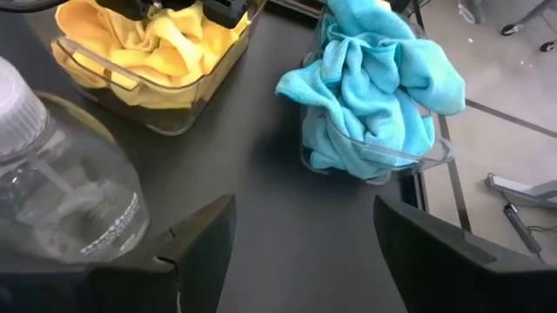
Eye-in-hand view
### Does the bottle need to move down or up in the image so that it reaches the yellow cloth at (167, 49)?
up

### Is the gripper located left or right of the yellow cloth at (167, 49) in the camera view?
right

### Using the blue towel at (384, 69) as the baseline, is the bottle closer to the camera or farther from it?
closer

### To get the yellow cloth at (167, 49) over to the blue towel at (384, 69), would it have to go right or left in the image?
right

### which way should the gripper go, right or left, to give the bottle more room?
right

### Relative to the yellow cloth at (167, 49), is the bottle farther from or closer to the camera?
closer

